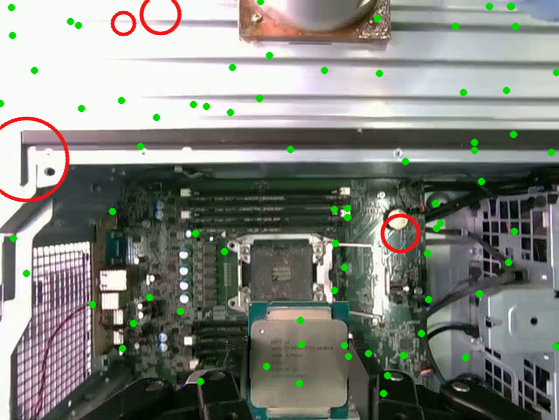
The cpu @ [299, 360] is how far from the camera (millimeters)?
150
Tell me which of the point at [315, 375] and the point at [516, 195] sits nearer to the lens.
point at [315, 375]
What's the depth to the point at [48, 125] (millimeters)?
180
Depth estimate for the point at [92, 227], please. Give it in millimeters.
288
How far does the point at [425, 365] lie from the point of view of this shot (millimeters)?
340
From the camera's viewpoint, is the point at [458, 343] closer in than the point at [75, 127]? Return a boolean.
false
